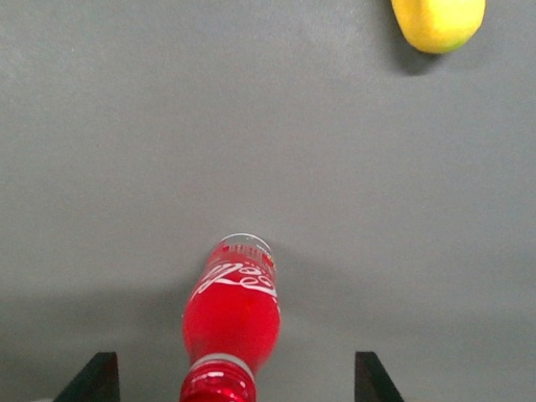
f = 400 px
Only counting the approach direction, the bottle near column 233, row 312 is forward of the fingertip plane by 3.3 cm.
